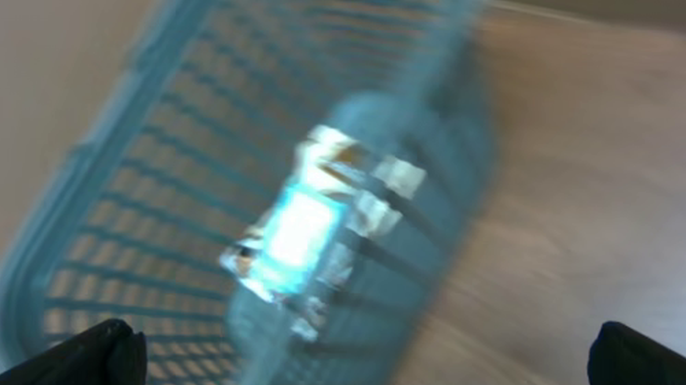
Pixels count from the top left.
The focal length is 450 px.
How far back from the lens is point <210, 3> in metres? Leave out the unit. 0.419
So how far away from us is point <356, 44> in this picture in metres? Leave out the unit. 0.478
Going by depth from the camera, is point <575, 226> the nearer one relative to point <21, 152>? (Y/N) Y
Compute the depth of point <364, 71> in camera coordinates. Measure in metres. Leave out the unit. 0.527
depth from camera for point <18, 304>
Measure in metres. Leave out the unit. 0.375
Range to point <424, 374> in metres? Leave out the unit. 0.454
Can you measure point <356, 44> to point <210, 3> in metres? Leave out the unit. 0.152
Estimate the true distance between point <364, 71> and point <18, 304>. Measure in metres. Leave out the unit. 0.408
